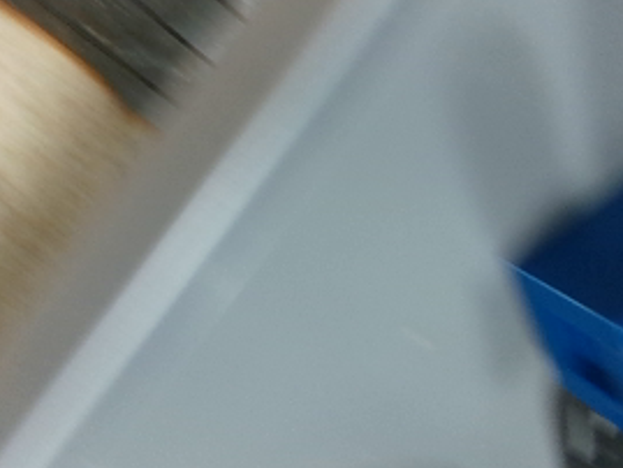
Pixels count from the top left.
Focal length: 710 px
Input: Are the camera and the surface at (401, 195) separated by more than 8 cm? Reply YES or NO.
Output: YES
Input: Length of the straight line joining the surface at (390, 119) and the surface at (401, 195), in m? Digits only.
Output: 0.019
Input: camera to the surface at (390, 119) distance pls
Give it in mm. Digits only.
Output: 139
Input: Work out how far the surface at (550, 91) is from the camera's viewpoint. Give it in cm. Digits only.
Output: 15.6
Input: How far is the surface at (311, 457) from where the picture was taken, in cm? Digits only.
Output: 17.6
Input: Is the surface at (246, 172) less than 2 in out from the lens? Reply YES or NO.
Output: NO
